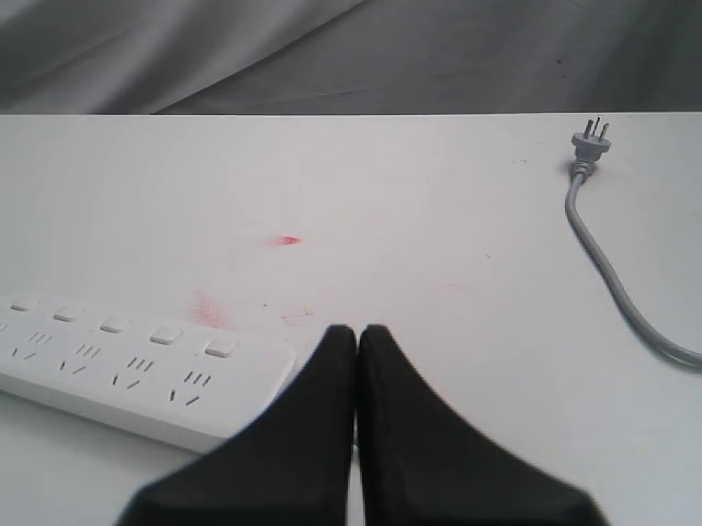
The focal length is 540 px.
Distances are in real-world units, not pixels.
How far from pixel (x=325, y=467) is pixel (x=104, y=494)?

I'd say 28.6 centimeters.

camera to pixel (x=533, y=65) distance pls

Around 112.8 centimeters.

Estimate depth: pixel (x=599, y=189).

About 49.9 centimeters from the camera.

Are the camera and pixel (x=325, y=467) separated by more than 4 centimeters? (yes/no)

yes

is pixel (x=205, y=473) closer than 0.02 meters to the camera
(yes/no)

no

